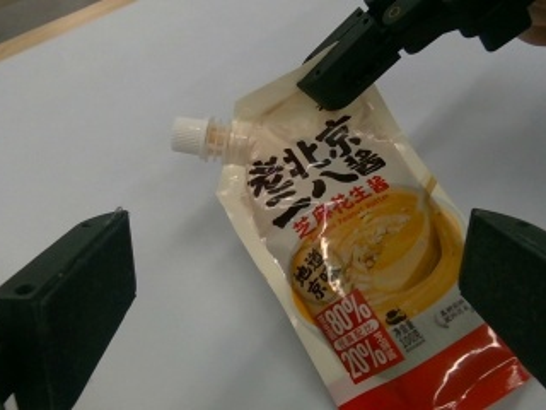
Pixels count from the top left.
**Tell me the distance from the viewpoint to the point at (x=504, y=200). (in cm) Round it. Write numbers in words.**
twenty-one centimetres

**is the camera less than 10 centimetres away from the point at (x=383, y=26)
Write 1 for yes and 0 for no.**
0

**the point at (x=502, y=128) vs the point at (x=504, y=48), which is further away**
the point at (x=504, y=48)

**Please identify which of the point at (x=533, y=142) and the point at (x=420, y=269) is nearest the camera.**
the point at (x=420, y=269)

